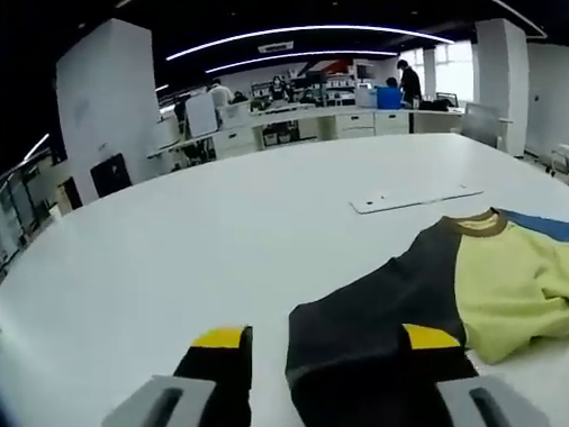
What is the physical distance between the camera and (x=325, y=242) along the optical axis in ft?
1.088

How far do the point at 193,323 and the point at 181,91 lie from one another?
259.12 inches

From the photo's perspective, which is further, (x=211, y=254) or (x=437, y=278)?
(x=211, y=254)

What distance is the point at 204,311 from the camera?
253 millimetres

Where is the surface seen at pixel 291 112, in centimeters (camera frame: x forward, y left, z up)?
(264.8, -5.6, 119.4)

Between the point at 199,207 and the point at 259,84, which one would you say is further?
the point at 259,84

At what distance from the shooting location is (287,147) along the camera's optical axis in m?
0.897

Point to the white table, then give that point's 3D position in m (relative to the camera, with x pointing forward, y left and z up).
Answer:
(210, 221), at (0.451, 0.145, -0.015)

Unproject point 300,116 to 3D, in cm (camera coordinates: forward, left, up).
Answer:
(228.1, -14.0, 99.3)

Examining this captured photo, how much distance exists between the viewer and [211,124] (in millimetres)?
2066

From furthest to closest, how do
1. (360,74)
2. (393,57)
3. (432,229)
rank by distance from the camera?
1. (393,57)
2. (360,74)
3. (432,229)

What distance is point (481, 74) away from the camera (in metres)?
2.617

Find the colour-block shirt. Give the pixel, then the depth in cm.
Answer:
(446, 290), 19.9 cm

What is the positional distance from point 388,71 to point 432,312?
7.190 metres

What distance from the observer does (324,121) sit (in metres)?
2.545

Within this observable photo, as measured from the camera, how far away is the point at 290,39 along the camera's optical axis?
193.56 inches

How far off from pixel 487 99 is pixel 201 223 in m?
4.829

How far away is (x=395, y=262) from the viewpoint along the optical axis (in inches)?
10.10

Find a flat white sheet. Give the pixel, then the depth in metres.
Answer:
(412, 198), 0.397 metres

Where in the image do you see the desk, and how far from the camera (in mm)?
(175, 246), 394 mm

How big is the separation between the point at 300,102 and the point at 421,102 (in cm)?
354.0
